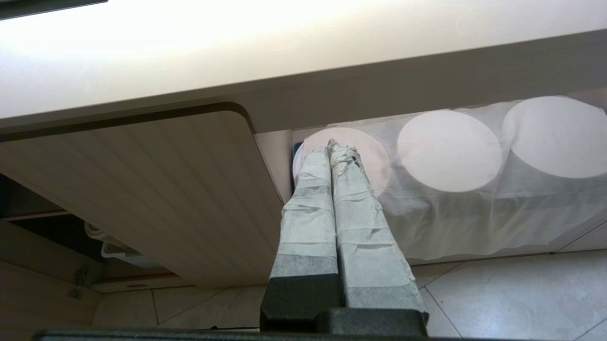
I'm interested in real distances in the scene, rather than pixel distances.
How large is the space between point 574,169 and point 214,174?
2.709 feet

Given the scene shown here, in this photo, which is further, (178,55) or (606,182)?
(606,182)

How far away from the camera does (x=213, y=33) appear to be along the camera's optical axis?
42.4 cm

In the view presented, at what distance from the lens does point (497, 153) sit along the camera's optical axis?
73.7cm

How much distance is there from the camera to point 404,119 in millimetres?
846

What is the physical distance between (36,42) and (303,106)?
456 mm

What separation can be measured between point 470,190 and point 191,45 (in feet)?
2.141

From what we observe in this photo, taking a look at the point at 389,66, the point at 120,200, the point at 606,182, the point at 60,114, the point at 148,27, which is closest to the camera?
the point at 389,66

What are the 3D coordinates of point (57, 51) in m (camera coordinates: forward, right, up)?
(0.456, -0.381, 0.185)

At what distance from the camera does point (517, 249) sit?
1.009 metres

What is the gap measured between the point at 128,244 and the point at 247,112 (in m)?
0.556

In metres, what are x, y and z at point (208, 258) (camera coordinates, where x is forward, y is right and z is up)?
(0.857, -0.276, -0.245)

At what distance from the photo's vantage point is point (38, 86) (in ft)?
1.339

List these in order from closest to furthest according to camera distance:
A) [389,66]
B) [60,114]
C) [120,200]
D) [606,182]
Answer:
[389,66] < [60,114] < [120,200] < [606,182]

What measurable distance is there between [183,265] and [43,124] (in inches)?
23.74

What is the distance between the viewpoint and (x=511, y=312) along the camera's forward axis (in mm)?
970

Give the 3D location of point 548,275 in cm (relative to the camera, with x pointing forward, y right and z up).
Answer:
(102.3, 83.3, -35.3)

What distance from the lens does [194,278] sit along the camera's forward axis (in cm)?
100.1

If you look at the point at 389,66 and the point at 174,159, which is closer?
the point at 389,66

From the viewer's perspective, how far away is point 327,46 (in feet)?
1.219

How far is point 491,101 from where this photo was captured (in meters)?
0.424

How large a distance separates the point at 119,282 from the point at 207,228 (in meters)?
0.673
